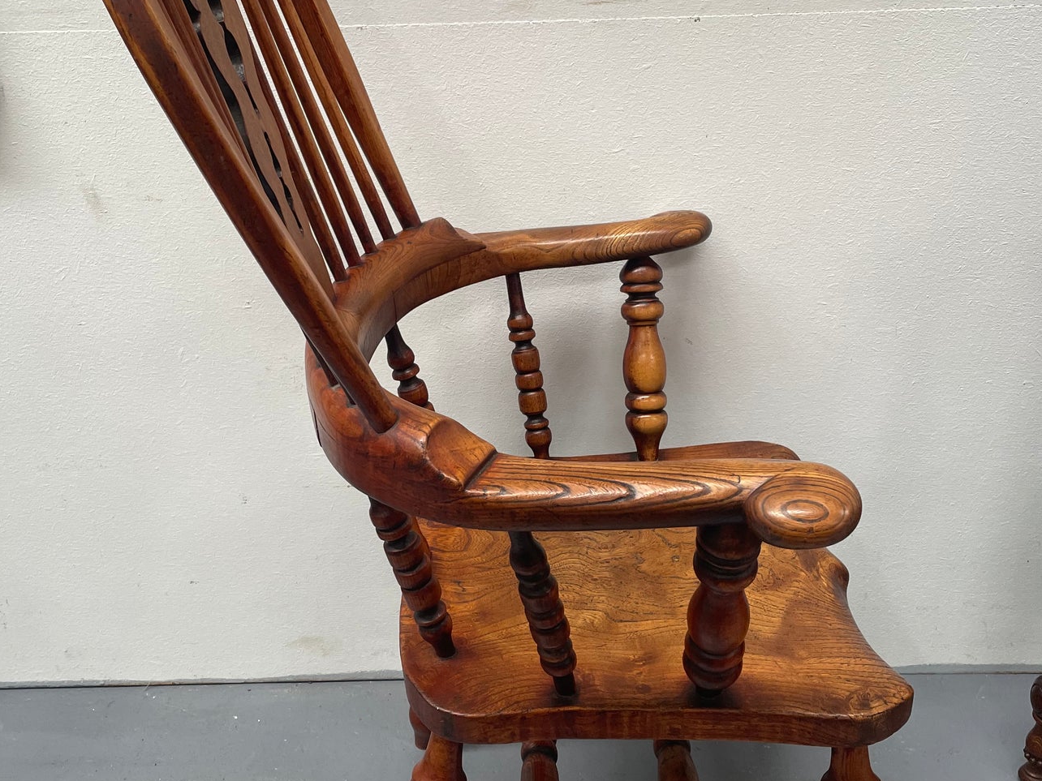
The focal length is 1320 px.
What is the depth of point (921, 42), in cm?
154.3
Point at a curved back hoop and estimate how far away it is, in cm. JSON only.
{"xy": [231, 34], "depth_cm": 107.4}
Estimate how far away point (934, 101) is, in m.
1.572
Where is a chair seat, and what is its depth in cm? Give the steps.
Pixel: (646, 645)
Opposite edges: (402, 627), (908, 688)
Span in the image = √((908 − 402)² + (688 − 627)²) = 510 px
True span ≈ 47.5 cm
Depth = focal length × true span / span in the image = 1320 × 47.5 / 510 = 122.9 cm
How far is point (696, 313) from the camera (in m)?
1.695
